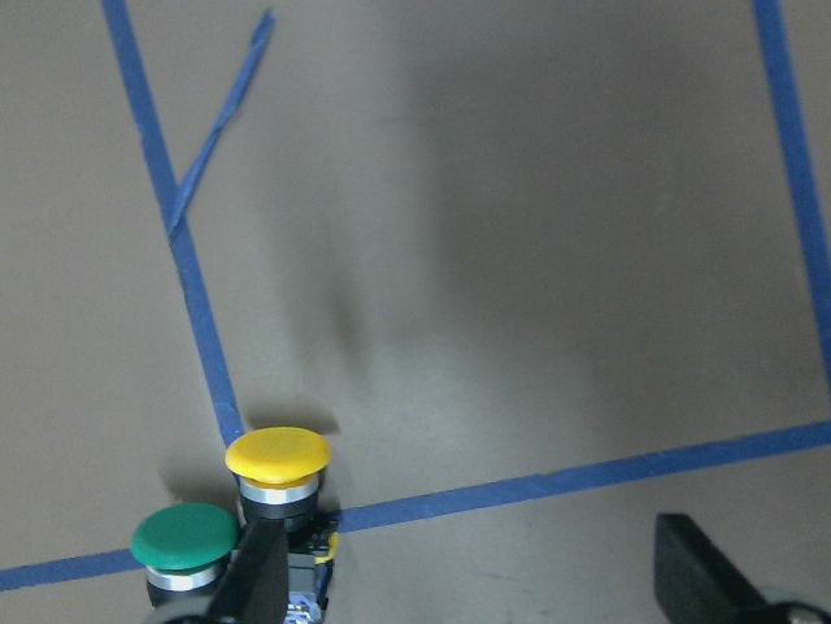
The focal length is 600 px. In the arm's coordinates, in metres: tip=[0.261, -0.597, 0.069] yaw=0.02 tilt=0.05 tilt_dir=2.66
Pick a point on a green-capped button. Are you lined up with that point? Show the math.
Green-capped button: at (186, 536)
Going straight down, the gripper lands at: (461, 445)
Gap right in the image ≈ -0.109 m
Gap up in the image ≈ -0.034 m
Image right, in the arm's axes = (cos(yaw), sin(yaw)) = (cos(0.02), sin(0.02)) = (1.000, 0.020)
Image up, in the arm's axes = (-sin(yaw), cos(yaw)) = (-0.020, 1.000)
Move = gap right · image right + gap up · image up = -0.109 · (1.000, 0.020) + (-0.034) · (-0.020, 1.000) = (-0.108, -0.036) m
New position = tip + move = (0.261, -0.597) + (-0.108, -0.036) = (0.153, -0.633) m
Length of the move = √((-0.108)² + (-0.036)²) = 0.114 m
Lined up (within 0.02 m)? 0.114 ≥ 0.02, so no
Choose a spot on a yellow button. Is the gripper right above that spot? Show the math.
Yellow button: at (275, 455)
Going straight down, the gripper lands at: (461, 445)
Gap right in the image ≈ -0.072 m
Gap up in the image ≈ -0.002 m
Image right, in the arm's axes = (cos(yaw), sin(yaw)) = (cos(0.02), sin(0.02)) = (1.000, 0.020)
Image up, in the arm's axes = (-sin(yaw), cos(yaw)) = (-0.020, 1.000)
Move = gap right · image right + gap up · image up = -0.072 · (1.000, 0.020) + (-0.002) · (-0.020, 1.000) = (-0.072, -0.003) m
New position = tip + move = (0.261, -0.597) + (-0.072, -0.003) = (0.189, -0.600) m
Length of the move = √((-0.072)² + (-0.003)²) = 0.072 m
Lined up (within 0.02 m)? 0.072 ≥ 0.02, so no
